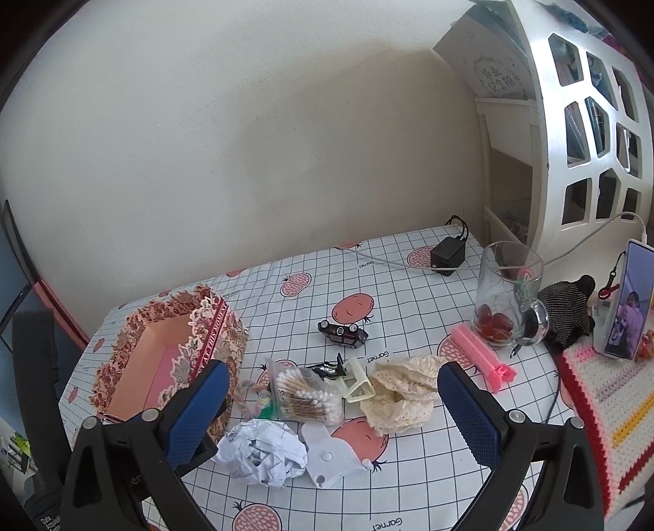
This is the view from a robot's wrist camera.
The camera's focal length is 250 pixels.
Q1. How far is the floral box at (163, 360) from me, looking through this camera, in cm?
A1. 42.8 cm from the camera.

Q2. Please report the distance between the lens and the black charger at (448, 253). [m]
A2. Somewhere near 0.386 m.

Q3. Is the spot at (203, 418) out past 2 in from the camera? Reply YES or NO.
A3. YES

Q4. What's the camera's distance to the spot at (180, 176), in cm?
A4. The camera is 51.0 cm from the spot at (180, 176).

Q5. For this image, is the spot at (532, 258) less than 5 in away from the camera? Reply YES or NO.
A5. NO

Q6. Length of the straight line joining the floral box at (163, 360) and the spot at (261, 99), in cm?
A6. About 58.7 cm.

